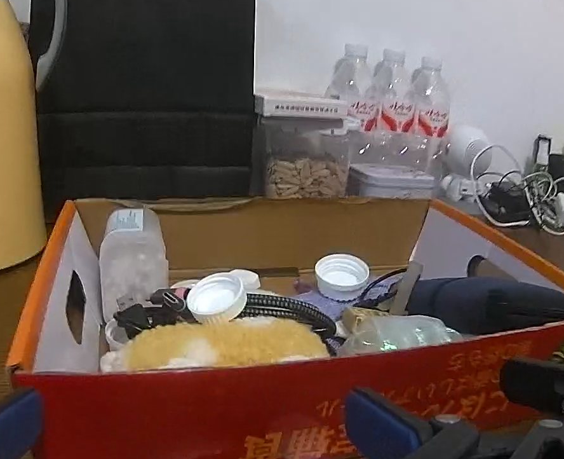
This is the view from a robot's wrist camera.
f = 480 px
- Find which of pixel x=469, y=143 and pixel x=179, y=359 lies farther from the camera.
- Pixel x=469, y=143
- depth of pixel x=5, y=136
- 352 millimeters
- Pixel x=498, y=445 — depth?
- 87 millimeters
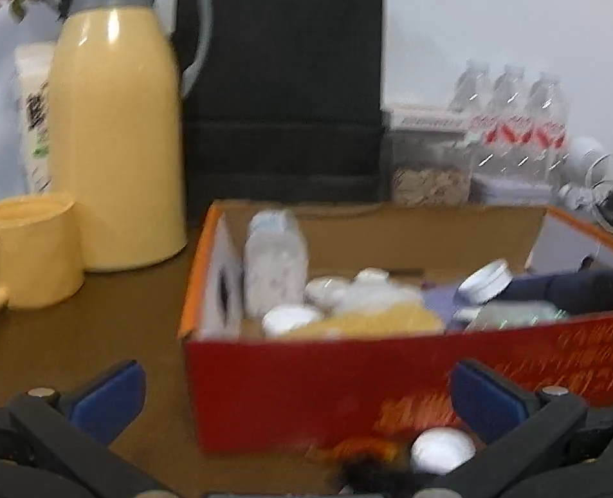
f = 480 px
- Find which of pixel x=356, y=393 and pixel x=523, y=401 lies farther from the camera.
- Pixel x=356, y=393
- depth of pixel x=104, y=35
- 380 millimeters
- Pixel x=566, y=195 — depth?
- 693 millimeters
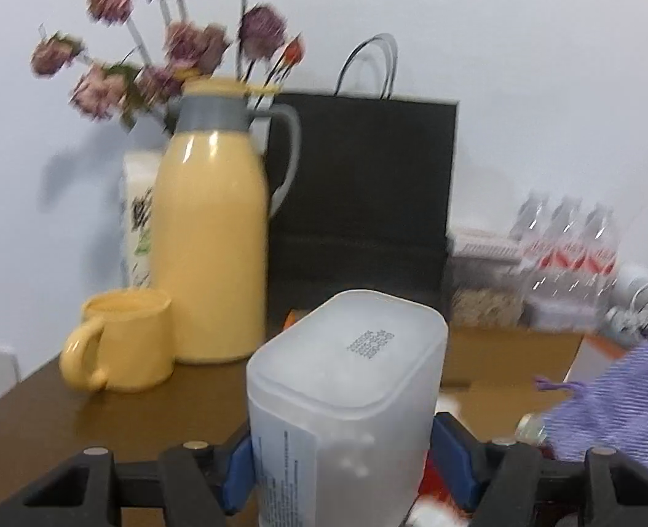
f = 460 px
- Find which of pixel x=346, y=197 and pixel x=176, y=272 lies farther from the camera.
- Pixel x=346, y=197
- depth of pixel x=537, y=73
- 657 millimeters
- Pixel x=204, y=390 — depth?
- 426 millimeters
